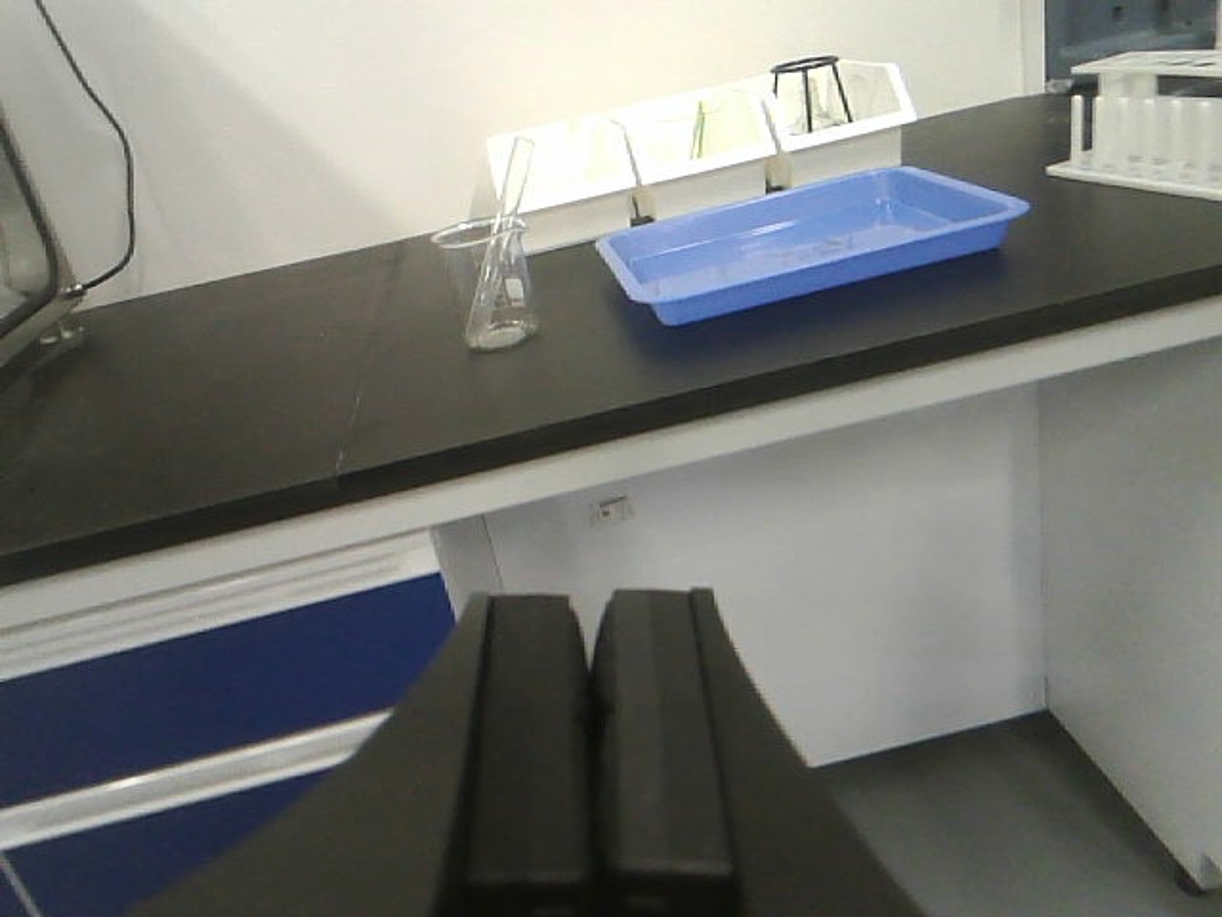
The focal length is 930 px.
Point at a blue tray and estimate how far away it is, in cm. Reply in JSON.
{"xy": [884, 220], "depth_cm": 90.3}
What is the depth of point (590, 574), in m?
1.11
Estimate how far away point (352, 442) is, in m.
0.67
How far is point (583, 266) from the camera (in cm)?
97.4
